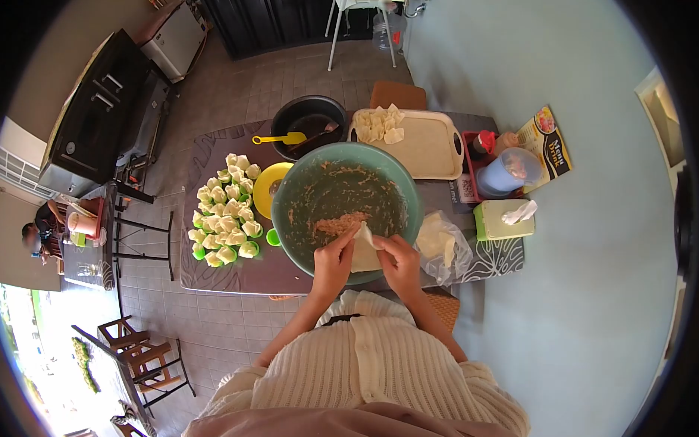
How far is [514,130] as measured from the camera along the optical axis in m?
0.630

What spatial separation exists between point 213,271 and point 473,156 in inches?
36.92

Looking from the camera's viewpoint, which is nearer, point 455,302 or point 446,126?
point 446,126

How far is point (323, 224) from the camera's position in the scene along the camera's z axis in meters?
0.657

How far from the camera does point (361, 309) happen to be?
0.404 metres

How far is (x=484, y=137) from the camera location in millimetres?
603

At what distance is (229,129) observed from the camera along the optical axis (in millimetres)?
741

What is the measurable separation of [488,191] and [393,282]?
1.690ft

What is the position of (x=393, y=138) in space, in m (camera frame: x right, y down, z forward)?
(0.141, -0.256, 0.697)

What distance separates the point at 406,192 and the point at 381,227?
0.475 ft

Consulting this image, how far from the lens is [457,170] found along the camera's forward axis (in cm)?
68.3

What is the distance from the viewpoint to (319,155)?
574 millimetres

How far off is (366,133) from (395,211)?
0.879ft

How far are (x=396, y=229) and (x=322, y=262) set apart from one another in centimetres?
33.2

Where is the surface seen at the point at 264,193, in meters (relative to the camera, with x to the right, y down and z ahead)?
(-0.261, -0.079, 0.671)

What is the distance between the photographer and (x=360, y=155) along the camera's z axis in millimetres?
593

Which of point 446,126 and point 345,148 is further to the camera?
point 446,126

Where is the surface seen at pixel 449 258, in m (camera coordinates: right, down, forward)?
(0.293, 0.115, 0.624)

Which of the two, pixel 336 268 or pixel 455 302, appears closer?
pixel 336 268

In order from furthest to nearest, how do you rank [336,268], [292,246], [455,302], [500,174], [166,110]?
[166,110], [455,302], [500,174], [292,246], [336,268]

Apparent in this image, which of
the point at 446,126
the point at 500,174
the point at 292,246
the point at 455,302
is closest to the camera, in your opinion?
the point at 292,246

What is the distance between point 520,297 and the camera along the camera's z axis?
2.155 ft

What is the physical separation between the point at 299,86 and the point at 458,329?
209.4 cm
